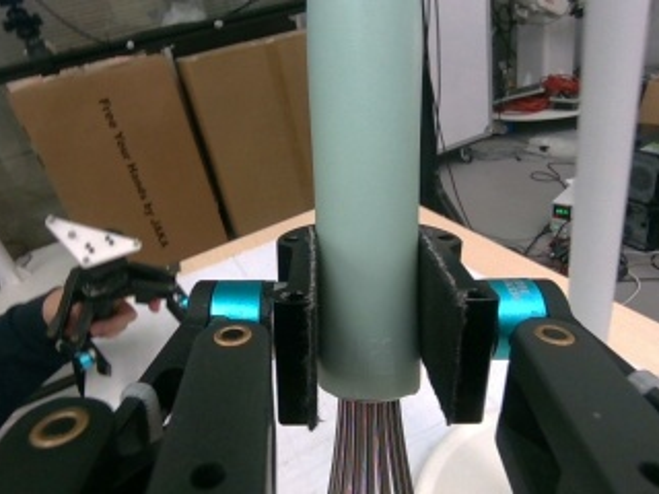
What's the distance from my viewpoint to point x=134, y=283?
Around 49.9 centimetres.
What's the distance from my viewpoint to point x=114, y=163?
Around 199.5 centimetres.
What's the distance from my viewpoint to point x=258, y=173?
Around 219.5 centimetres.
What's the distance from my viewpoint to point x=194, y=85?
Around 193.2 centimetres.
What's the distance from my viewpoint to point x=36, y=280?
Around 220.0 centimetres.
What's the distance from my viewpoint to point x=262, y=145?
Around 214.9 centimetres.
